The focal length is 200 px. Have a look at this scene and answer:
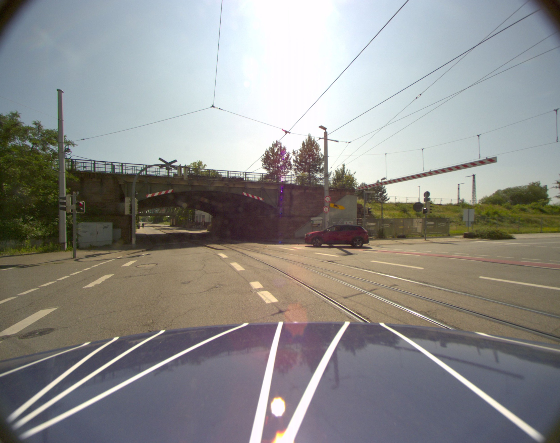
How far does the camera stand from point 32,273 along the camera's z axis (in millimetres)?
7498

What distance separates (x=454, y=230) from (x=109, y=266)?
3071cm

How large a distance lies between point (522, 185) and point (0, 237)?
12667 centimetres

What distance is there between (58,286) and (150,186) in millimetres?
14039

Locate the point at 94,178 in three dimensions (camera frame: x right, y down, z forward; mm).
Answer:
(-15019, -3603, 15816)

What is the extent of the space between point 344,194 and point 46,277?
76.0ft

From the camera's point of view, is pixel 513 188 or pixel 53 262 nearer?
pixel 53 262

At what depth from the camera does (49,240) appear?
1201 centimetres

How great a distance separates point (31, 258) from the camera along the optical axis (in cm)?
990

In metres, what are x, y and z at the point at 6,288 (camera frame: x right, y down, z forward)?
(-7.91, 1.86, 5.66)

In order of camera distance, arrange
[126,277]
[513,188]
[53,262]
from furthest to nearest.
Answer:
[513,188] → [53,262] → [126,277]

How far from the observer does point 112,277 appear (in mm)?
6645

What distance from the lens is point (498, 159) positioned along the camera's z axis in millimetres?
8544

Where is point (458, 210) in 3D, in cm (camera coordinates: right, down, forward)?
(3619, -278, 4017)

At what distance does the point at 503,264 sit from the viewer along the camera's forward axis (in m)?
7.67

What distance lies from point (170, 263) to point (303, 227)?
14615mm

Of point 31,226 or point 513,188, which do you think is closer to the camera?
point 31,226

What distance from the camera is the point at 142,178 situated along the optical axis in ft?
55.6

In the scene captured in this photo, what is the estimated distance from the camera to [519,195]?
72240 mm

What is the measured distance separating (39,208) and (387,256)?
70.8 feet

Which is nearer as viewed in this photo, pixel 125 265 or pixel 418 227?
pixel 125 265

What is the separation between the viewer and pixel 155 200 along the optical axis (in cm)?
2055

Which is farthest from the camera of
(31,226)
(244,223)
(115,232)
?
(244,223)
